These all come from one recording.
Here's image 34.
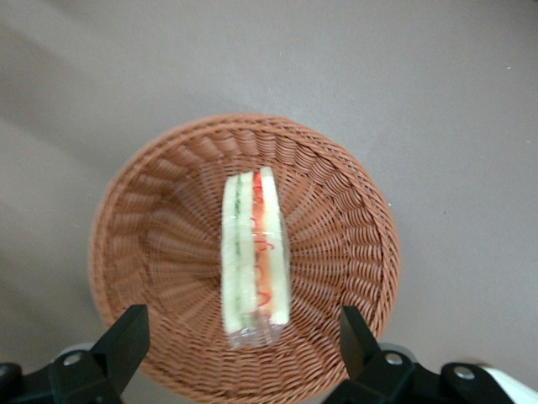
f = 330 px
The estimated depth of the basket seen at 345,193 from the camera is 31.6 cm.
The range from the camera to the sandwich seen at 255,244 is 26.1 cm.
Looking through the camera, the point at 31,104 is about 33.7 cm away.
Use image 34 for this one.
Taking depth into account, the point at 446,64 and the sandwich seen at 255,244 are 26.9 cm apart.
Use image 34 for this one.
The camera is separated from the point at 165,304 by 35.5 cm.
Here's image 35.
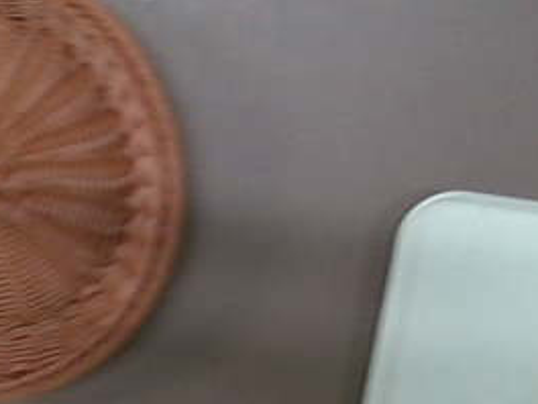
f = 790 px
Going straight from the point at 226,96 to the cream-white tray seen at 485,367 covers 25.5 cm.
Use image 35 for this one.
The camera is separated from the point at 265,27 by 52.1 cm.
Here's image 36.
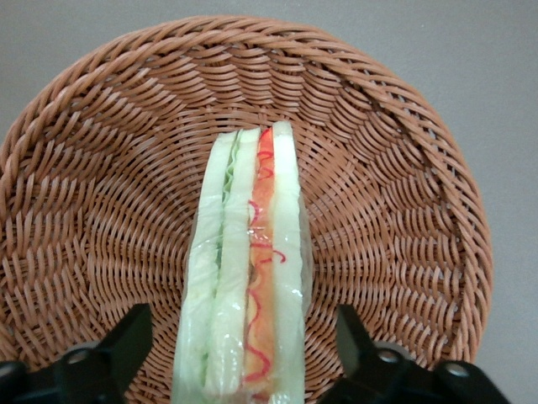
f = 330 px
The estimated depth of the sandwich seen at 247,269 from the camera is 13.1 cm.
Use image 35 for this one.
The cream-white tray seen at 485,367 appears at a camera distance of 56.1 cm.
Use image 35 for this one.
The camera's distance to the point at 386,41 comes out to 52.5 cm.
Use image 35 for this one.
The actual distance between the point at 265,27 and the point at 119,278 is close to 18.8 cm.
